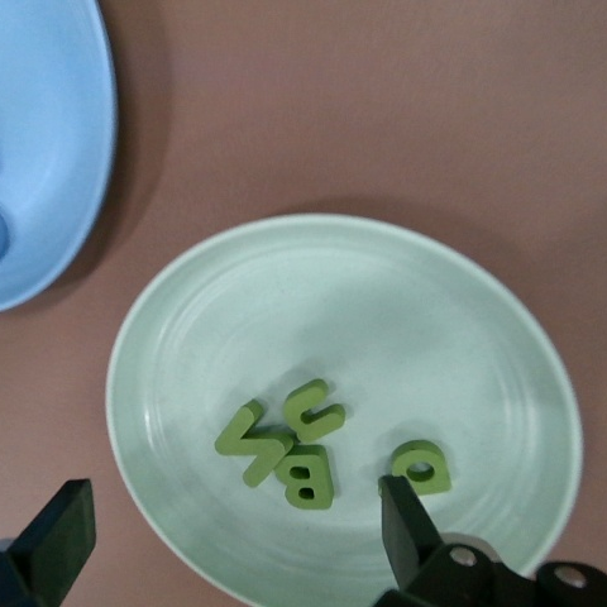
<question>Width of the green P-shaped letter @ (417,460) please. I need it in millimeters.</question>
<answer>Approximately 24 mm.</answer>
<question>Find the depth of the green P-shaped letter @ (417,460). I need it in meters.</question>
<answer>Approximately 0.213 m.</answer>
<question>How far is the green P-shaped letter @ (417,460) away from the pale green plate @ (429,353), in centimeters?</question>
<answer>Approximately 4.9 cm.</answer>
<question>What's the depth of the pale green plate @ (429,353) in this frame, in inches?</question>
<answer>Approximately 8.1 in.</answer>
